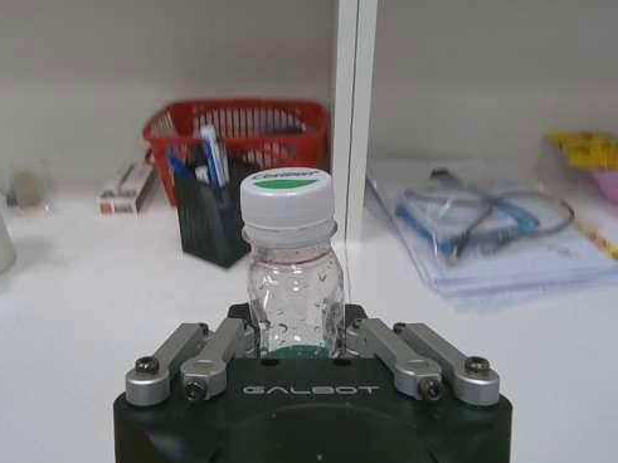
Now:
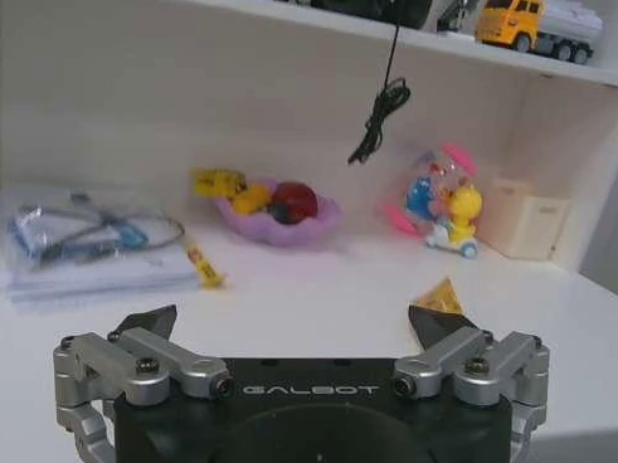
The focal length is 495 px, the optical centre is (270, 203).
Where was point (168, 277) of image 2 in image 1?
[586, 271]
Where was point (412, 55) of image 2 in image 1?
out of view
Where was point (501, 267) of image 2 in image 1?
out of view
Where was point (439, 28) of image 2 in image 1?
out of view
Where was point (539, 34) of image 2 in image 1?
out of view
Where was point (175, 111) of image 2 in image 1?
[533, 69]
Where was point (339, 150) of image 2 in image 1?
out of view
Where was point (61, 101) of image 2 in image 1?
[410, 72]
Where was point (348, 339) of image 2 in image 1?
out of view
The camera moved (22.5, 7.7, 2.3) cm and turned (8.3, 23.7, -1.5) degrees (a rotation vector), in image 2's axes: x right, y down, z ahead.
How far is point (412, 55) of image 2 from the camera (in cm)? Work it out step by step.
Same point in image 1: out of view, so can't triangulate
Depth ≈ 90.7 cm
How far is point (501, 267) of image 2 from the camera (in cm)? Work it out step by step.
Same point in image 1: out of view, so can't triangulate
Depth ≈ 84.6 cm
